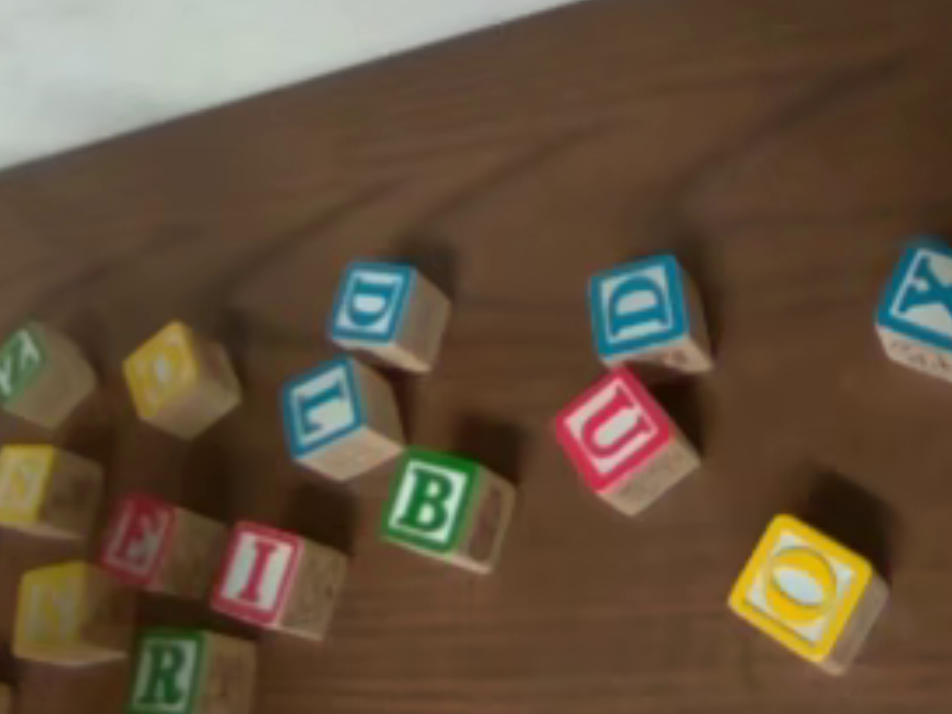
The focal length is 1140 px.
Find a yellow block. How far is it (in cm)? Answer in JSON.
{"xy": [22, 463], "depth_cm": 45.3}
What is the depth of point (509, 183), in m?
0.449
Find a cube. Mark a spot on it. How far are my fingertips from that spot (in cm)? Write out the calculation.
Where the fingertips would meet: at (486, 618), depth ≈ 9.5 cm
Cube: at (621, 439), depth ≈ 34.7 cm
Forward = object depth - fingertip depth = 34.7 - 9.5 = 25.2 cm
Right of the fingertips ≈ 4.0 cm
Down from the fingertips ≈ 3.8 cm
Straight-line distance = √(forward² + right² + down²) = √(25.2² + 4.0² + 3.8²) = 25.8 cm
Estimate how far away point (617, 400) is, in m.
0.352
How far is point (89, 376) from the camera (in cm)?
49.5
